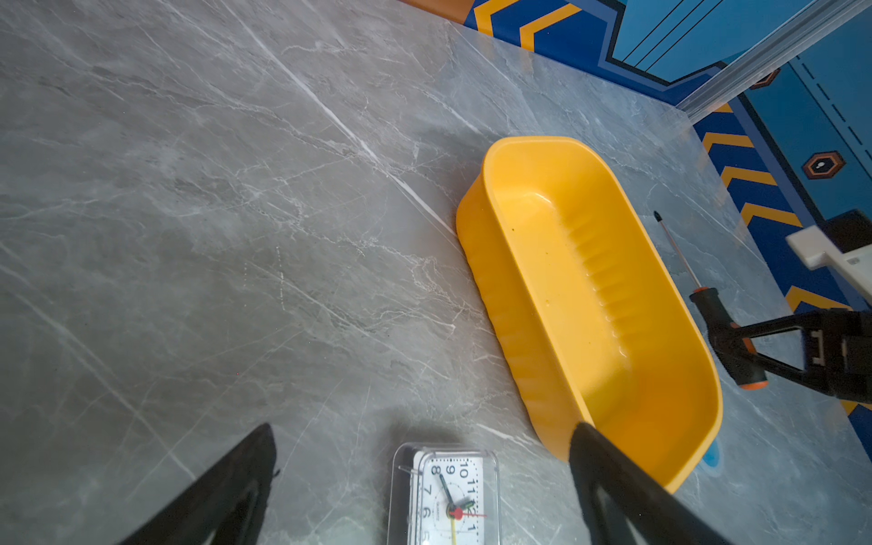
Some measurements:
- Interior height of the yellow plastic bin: 6.4 cm
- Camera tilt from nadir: 34 deg
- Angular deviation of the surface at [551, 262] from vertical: 90 deg
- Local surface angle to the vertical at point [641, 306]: 5 deg
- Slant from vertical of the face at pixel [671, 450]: 6 deg
